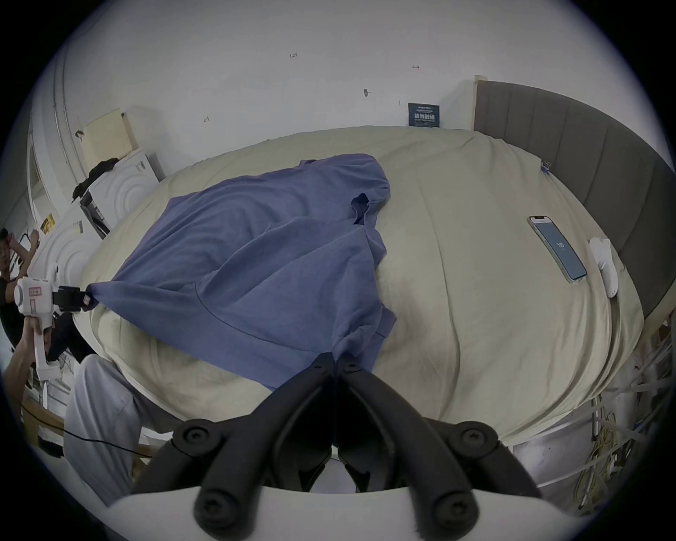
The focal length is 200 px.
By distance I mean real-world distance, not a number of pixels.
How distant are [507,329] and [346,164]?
1.219 ft

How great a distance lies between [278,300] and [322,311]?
0.150 ft

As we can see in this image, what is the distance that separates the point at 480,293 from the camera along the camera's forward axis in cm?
18.4

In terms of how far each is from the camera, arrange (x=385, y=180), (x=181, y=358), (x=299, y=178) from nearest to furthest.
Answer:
1. (x=181, y=358)
2. (x=385, y=180)
3. (x=299, y=178)

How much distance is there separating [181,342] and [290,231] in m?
0.20

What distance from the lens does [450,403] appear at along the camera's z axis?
126 mm

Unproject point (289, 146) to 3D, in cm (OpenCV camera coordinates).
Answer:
(-18.6, -48.1, 66.4)

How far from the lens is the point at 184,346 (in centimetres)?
17.7

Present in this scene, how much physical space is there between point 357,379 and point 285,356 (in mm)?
105

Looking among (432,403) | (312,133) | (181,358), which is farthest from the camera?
(312,133)

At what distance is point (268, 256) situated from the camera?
0.789 feet

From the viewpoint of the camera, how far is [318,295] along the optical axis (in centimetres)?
18.7

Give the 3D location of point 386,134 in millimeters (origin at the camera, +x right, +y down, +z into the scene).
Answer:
(179, -505, 617)

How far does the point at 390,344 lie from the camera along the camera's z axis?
0.557 ft

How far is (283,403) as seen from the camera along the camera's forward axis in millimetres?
62

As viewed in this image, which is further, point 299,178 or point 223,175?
point 223,175

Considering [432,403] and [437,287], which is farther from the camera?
[437,287]

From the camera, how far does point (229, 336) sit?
0.594 feet

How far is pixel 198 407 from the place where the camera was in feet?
0.47

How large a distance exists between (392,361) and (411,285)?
3.31 inches

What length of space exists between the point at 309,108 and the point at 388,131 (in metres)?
0.51

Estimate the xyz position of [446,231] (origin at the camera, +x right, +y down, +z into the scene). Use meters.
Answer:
(0.151, -0.054, 0.248)

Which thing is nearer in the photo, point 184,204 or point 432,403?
point 432,403
